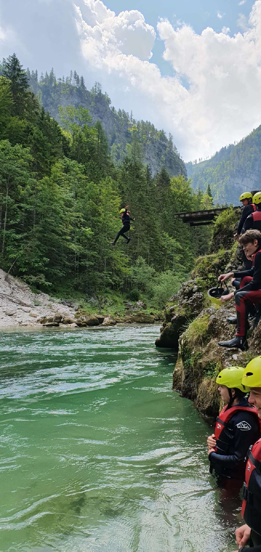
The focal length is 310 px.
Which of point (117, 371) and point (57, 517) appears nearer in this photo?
point (57, 517)

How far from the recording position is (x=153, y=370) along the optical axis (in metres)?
8.95

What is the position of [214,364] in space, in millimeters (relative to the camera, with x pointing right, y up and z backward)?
(1459, -1551, -5332)

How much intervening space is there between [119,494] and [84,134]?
5395 cm

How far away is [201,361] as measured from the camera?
5.76 metres

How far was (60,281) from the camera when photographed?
2962cm

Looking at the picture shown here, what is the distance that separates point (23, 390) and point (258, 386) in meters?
6.21

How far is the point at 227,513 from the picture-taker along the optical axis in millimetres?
2832

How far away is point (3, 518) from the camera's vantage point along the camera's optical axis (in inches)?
108

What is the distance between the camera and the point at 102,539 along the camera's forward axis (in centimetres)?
247

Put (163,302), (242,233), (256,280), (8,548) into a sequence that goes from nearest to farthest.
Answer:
(8,548) < (256,280) < (242,233) < (163,302)

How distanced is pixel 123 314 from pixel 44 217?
37.1 feet

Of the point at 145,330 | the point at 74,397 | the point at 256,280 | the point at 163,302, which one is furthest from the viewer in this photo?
the point at 163,302

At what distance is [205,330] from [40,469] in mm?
3891

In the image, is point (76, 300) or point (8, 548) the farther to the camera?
point (76, 300)

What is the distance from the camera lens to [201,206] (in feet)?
223

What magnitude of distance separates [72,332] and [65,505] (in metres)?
13.8

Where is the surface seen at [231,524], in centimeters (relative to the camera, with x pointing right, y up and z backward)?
(89, -217, -267)

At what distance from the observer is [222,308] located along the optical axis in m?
6.29

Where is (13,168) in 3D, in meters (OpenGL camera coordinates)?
(-9.66, 8.88, -25.19)

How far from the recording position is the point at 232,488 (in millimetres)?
3074

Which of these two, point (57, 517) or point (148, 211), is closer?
point (57, 517)

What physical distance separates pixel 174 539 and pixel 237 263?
611 cm
